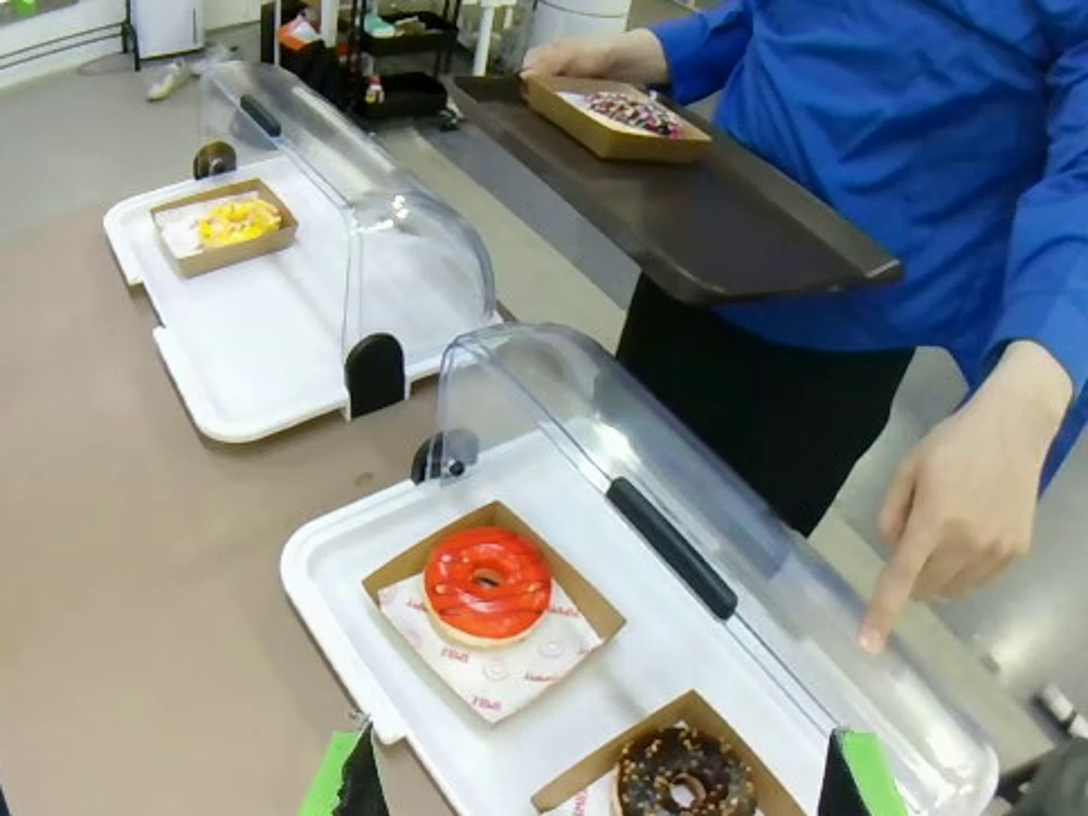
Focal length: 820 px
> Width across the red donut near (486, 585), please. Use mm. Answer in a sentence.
A grasp on the red donut near (486, 585) requires a jaw opening of about 90 mm.
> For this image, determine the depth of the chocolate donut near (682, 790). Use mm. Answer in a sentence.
Measured from the camera, the chocolate donut near (682, 790) is 497 mm away.
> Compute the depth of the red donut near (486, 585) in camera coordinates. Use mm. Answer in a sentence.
The distance between the lens and the red donut near (486, 585) is 567 mm.
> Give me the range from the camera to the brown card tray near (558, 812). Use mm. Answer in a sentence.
The photo places the brown card tray near (558, 812) at a depth of 494 mm.
